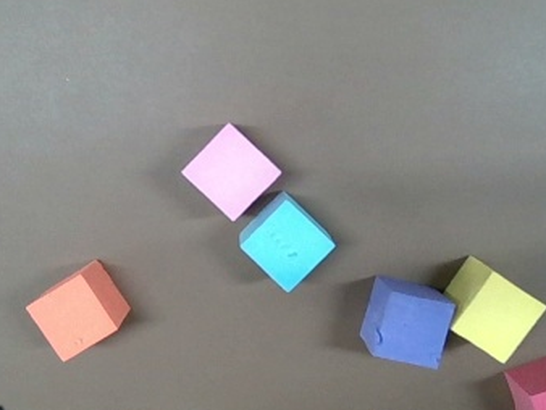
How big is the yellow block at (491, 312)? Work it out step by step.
Real span ≈ 7.9 cm
Opposite edges: (449, 284), (525, 335)
Span in the image = sqrt((525 - 449)^2 + (335 - 284)^2) = 92 px
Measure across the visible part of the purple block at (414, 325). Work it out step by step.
Real span ≈ 7.2 cm
Opposite edges: (367, 312), (446, 334)
Span in the image = sqrt((446 - 367)^2 + (334 - 312)^2) = 82 px
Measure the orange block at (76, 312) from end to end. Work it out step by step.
Real span ≈ 7.6 cm
Opposite edges: (44, 334), (116, 287)
Span in the image = sqrt((116 - 44)^2 + (334 - 287)^2) = 86 px
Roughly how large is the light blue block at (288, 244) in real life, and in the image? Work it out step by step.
Real span ≈ 6.8 cm
Opposite edges: (258, 214), (313, 269)
Span in the image = sqrt((313 - 258)^2 + (269 - 214)^2) = 78 px
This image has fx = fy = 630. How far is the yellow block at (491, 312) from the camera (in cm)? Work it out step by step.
Distance from the camera = focal length * real span / span in the image = 630 * 7.9 / 92 = 54.1 cm
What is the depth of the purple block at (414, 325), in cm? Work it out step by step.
Distance from the camera = focal length * real span / span in the image = 630 * 7.2 / 82 = 55.3 cm
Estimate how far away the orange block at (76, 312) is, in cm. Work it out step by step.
Distance from the camera = focal length * real span / span in the image = 630 * 7.6 / 86 = 55.7 cm
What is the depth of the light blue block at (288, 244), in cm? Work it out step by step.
Distance from the camera = focal length * real span / span in the image = 630 * 6.8 / 78 = 54.9 cm
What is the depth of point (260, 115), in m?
0.587
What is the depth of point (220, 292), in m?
0.611
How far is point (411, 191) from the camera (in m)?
0.596
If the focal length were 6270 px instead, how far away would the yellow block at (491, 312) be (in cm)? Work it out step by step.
Distance from the camera = focal length * real span / span in the image = 6270 * 7.9 / 92 = 538.4 cm
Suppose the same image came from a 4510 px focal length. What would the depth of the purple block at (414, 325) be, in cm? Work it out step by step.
Distance from the camera = focal length * real span / span in the image = 4510 * 7.2 / 82 = 396.0 cm
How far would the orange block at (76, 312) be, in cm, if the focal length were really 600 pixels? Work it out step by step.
Distance from the camera = focal length * real span / span in the image = 600 * 7.6 / 86 = 53.0 cm
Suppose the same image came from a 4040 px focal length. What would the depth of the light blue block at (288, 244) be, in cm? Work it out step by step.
Distance from the camera = focal length * real span / span in the image = 4040 * 6.8 / 78 = 352.2 cm
